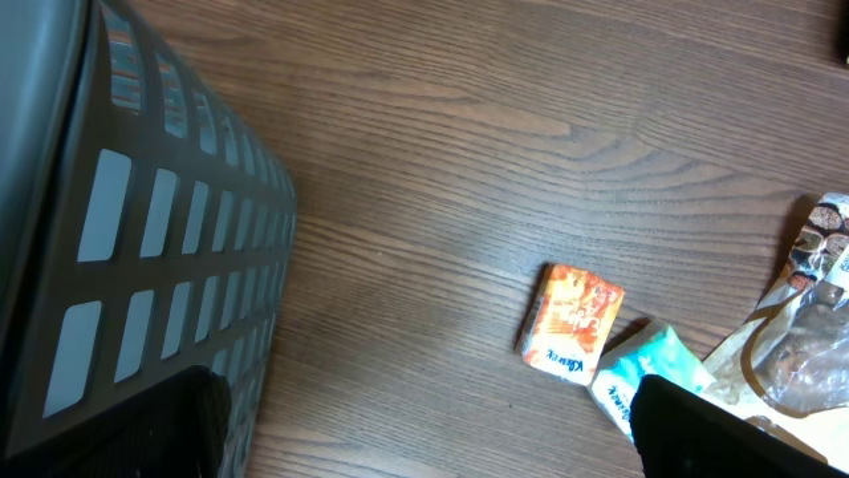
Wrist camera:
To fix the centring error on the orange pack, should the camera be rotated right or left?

right

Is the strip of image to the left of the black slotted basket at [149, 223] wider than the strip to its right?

no

